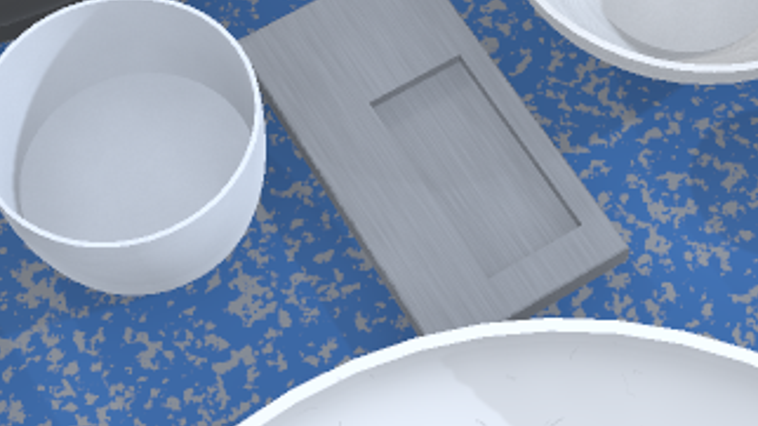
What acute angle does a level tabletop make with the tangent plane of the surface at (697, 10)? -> roughly 0°
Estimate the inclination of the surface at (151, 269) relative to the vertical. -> roughly 5°
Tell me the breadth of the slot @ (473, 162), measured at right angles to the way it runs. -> roughly 3 cm
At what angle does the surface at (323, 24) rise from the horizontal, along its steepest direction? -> roughly 0°
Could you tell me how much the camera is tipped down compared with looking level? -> roughly 65°
